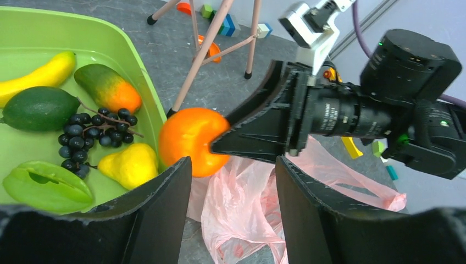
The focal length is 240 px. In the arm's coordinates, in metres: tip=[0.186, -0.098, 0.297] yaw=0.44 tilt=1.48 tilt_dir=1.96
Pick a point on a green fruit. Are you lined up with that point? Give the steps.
Green fruit: at (39, 109)
Where the gripper would land if it went straight down: (148, 237)
Gap right in the image ~ -0.182 m
Gap up in the image ~ 0.140 m
Image right, in the arm's axes = (cos(yaw), sin(yaw)) = (cos(0.44), sin(0.44)) = (0.905, 0.426)
Image up, in the arm's axes = (-sin(yaw), cos(yaw)) = (-0.426, 0.905)
Move = gap right * image right + gap up * image up = -0.182 * (0.905, 0.426) + 0.140 * (-0.426, 0.905) = (-0.224, 0.049) m
Target = tip + move = (0.186, -0.098) + (-0.224, 0.049) = (-0.038, -0.049) m
Length of the move = sqrt((-0.224)**2 + 0.049**2) = 0.229 m
Lined up (within 0.02 m)? 0.229 >= 0.02, so no
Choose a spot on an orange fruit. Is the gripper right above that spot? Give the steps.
Orange fruit: at (196, 125)
Where the gripper would land if it went straight down: (148, 237)
Gap right in the image ~ -0.007 m, ignoring height (the point only appears right of the landing spot because of the viewpoint)
Gap up in the image ~ 0.071 m
Image right, in the arm's axes = (cos(yaw), sin(yaw)) = (cos(0.44), sin(0.44)) = (0.905, 0.426)
Image up, in the arm's axes = (-sin(yaw), cos(yaw)) = (-0.426, 0.905)
Move = gap right * image right + gap up * image up = -0.007 * (0.905, 0.426) + 0.071 * (-0.426, 0.905) = (-0.037, 0.061) m
Target = tip + move = (0.186, -0.098) + (-0.037, 0.061) = (0.149, -0.037) m
Length of the move = sqrt((-0.037)**2 + 0.061**2) = 0.071 m
Lined up (within 0.02 m)? 0.071 >= 0.02, so no
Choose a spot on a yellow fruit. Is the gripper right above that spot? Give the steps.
Yellow fruit: at (52, 73)
Where the gripper would land if it went straight down: (148, 237)
Gap right in the image ~ -0.200 m
Gap up in the image ~ 0.223 m
Image right, in the arm's axes = (cos(yaw), sin(yaw)) = (cos(0.44), sin(0.44)) = (0.905, 0.426)
Image up, in the arm's axes = (-sin(yaw), cos(yaw)) = (-0.426, 0.905)
Move = gap right * image right + gap up * image up = -0.200 * (0.905, 0.426) + 0.223 * (-0.426, 0.905) = (-0.276, 0.117) m
Target = tip + move = (0.186, -0.098) + (-0.276, 0.117) = (-0.090, 0.019) m
Length of the move = sqrt((-0.276)**2 + 0.117**2) = 0.300 m
Lined up (within 0.02 m)? 0.300 >= 0.02, so no
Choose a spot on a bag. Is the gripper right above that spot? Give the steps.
Bag: at (233, 206)
Where the gripper would land if it went straight down: (148, 237)
Gap right in the image ~ 0.091 m
Gap up in the image ~ 0.031 m
Image right, in the arm's axes = (cos(yaw), sin(yaw)) = (cos(0.44), sin(0.44)) = (0.905, 0.426)
Image up, in the arm's axes = (-sin(yaw), cos(yaw)) = (-0.426, 0.905)
Move = gap right * image right + gap up * image up = 0.091 * (0.905, 0.426) + 0.031 * (-0.426, 0.905) = (0.069, 0.067) m
Target = tip + move = (0.186, -0.098) + (0.069, 0.067) = (0.255, -0.031) m
Length of the move = sqrt(0.069**2 + 0.067**2) = 0.096 m
Lined up (within 0.02 m)? 0.096 >= 0.02, so no
